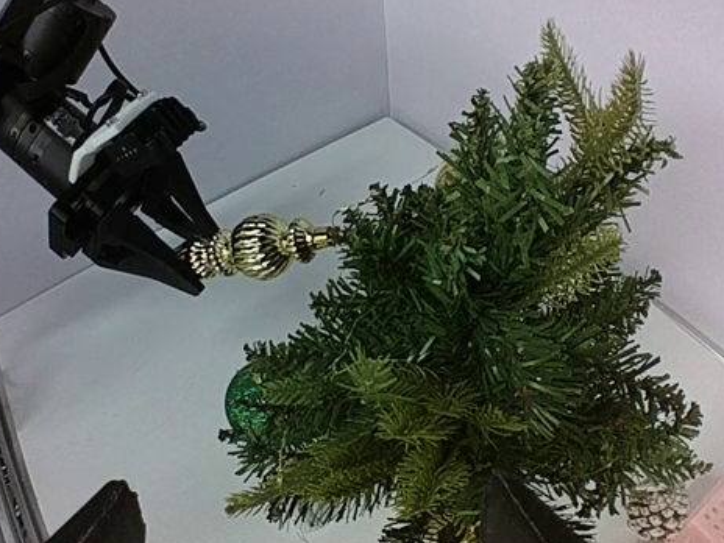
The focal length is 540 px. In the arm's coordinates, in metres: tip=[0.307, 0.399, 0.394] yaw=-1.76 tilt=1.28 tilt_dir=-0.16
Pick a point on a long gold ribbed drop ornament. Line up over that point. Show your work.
Long gold ribbed drop ornament: at (266, 244)
Spot straight below the gripper: below the picture
Error right in the picture ≈ -0.036 m
Error up in the picture ≈ 0.190 m
Picture right, in the arm's axes = (cos(yaw), sin(yaw)) = (cos(-1.76), sin(-1.76)) = (-0.188, -0.982)
Picture up, in the arm's axes = (-sin(yaw), cos(yaw)) = (0.982, -0.188)
Move = error right × picture right + error up × picture up = -0.036 × (-0.188, -0.982) + 0.190 × (0.982, -0.188) = (0.193, 0.000) m
New position = tip + move = (0.307, 0.399) + (0.193, 0.000) = (0.500, 0.399) m
Distance to move = √(0.193² + 0.000²) = 0.193 m
Lined up before the move (within 0.02 m)? 0.193 ≥ 0.02, so no
